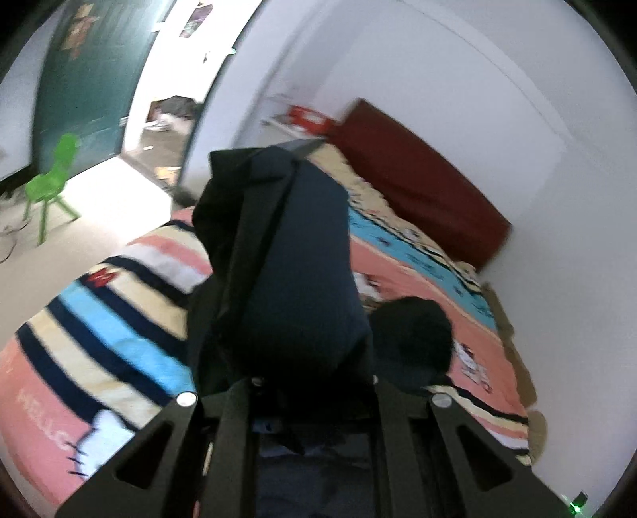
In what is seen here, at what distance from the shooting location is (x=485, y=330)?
106.1 cm

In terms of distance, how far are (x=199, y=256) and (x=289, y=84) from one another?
109.6cm

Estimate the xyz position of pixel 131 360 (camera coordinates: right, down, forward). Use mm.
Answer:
(-265, 133, 263)

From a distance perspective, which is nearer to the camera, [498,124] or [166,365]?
[166,365]

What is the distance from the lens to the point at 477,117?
1.20 meters

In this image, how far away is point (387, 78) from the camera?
1250 millimetres

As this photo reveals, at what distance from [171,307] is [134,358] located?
118 millimetres

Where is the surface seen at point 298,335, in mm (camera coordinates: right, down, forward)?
(-6, 24, 84)

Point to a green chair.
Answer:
[51,183]

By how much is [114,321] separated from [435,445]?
0.42 metres

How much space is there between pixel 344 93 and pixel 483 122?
3.365 ft

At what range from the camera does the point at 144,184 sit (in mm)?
1260

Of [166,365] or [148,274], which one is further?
[148,274]

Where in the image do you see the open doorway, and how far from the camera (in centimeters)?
(159,119), 180.2 centimeters

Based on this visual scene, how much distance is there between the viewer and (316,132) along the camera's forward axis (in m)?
1.32

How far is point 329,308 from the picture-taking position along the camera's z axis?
8.9 cm

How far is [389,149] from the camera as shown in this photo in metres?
1.40

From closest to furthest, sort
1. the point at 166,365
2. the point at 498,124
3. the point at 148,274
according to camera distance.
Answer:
the point at 166,365 < the point at 148,274 < the point at 498,124

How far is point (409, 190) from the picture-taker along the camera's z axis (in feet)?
4.84
